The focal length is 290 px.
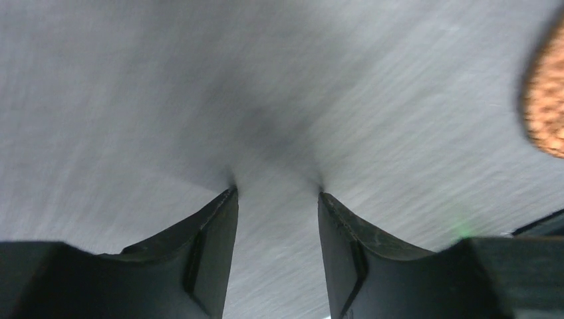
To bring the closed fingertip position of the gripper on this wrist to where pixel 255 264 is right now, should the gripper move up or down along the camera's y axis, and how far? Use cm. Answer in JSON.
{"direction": "down", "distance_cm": 5.5}

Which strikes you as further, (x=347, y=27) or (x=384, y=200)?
(x=384, y=200)

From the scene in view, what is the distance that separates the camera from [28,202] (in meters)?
0.152

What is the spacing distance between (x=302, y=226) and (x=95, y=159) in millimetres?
114

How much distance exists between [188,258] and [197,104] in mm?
65

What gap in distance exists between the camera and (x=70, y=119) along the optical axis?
0.118m

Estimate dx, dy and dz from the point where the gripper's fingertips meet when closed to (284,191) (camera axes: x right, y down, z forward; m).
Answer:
(0.004, -0.002, 0.003)

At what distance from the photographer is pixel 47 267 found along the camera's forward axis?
3.3cm

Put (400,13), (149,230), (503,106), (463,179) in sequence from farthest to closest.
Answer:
1. (149,230)
2. (463,179)
3. (503,106)
4. (400,13)

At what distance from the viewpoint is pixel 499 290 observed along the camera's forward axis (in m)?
0.030

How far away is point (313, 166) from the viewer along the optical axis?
0.460ft

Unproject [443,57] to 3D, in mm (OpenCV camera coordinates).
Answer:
(59, -38, 105)

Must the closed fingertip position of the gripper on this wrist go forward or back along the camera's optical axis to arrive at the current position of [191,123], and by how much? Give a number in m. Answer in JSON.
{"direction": "back", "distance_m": 0.028}

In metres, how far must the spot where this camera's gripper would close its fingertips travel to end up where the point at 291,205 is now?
0.015

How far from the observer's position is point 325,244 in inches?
4.77

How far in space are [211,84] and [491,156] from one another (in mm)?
136

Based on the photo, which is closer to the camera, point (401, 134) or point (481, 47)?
point (481, 47)

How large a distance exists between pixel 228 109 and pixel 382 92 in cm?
6.2

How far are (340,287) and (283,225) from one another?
0.271 ft

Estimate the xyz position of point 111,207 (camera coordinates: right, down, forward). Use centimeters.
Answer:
(-9.4, 2.5, 15.7)

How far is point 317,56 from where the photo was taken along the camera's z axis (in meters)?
0.103

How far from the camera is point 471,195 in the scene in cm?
15.9

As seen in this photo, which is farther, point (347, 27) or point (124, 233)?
point (124, 233)

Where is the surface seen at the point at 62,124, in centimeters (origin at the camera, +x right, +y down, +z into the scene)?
(-9.2, -1.6, 12.0)

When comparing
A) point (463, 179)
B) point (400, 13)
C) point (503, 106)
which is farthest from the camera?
point (463, 179)

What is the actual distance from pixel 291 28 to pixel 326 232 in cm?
7.9

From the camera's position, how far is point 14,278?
0.102 ft
